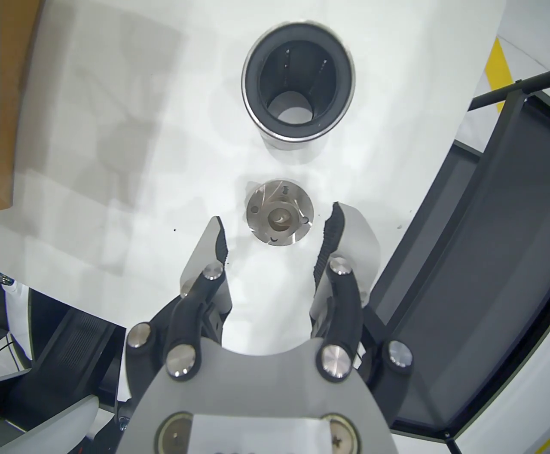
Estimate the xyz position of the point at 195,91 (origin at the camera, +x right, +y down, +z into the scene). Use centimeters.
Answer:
(-5.6, -10.0, 15.5)

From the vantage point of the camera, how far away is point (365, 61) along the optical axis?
142 millimetres

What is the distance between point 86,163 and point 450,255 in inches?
22.27

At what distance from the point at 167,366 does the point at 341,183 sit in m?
0.160

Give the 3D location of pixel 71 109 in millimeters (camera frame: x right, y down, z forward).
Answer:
(-170, -96, 164)

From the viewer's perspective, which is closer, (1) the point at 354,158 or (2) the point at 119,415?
(1) the point at 354,158

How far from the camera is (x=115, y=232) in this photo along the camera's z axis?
0.636 feet

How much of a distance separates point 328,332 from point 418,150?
16.4 centimetres

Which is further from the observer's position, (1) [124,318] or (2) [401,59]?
(1) [124,318]

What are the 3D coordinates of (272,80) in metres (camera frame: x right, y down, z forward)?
(0.003, -0.084, 0.120)

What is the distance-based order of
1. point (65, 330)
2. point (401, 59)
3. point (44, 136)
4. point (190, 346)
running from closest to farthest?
point (190, 346) → point (401, 59) → point (44, 136) → point (65, 330)

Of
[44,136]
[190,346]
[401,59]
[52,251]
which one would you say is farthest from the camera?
[52,251]

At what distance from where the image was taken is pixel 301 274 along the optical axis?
193 mm

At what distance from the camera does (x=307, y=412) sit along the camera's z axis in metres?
0.048

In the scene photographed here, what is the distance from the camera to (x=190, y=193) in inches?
7.03

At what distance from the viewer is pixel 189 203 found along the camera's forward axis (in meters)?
0.181

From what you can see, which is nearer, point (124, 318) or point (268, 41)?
point (268, 41)

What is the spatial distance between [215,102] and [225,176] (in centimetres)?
5.7

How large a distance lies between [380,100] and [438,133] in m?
0.054

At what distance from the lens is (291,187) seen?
0.161 metres

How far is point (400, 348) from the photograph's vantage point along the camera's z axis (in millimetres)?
68

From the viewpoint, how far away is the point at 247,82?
9.1 cm

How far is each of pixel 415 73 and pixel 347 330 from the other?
0.185 m
